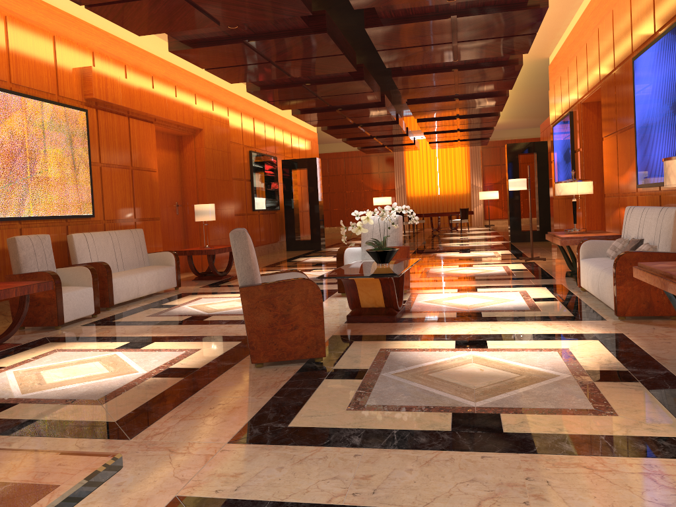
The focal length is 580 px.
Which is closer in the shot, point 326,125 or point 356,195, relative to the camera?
point 326,125

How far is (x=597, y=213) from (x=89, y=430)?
29.3ft

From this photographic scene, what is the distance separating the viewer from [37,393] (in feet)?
12.2

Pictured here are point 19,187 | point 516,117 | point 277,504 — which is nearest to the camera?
point 277,504

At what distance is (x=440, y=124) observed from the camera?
53.4ft

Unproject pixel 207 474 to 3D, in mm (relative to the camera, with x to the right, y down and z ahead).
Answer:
(-539, 1011, 2416)

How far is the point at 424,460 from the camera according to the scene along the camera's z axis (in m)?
2.45

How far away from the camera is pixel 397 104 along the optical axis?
58.5ft

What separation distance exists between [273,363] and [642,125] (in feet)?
15.7

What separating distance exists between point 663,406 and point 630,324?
6.68 feet

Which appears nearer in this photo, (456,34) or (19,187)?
(19,187)

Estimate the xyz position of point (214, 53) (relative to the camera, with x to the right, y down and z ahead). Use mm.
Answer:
(-1677, -2410, 7968)

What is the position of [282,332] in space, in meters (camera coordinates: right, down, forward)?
(-0.38, 0.70, 4.02)

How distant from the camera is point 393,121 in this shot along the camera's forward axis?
51.9ft

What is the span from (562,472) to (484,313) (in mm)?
3381

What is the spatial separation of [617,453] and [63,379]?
344cm

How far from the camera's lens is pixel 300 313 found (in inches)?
159

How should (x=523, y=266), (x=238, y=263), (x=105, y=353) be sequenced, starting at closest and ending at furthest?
(x=238, y=263)
(x=105, y=353)
(x=523, y=266)

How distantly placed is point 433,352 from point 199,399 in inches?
67.4

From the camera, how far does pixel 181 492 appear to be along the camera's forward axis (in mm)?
2271

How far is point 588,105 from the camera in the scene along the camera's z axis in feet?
32.1

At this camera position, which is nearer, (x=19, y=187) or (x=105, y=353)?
(x=105, y=353)

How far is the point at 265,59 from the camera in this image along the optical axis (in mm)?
8453
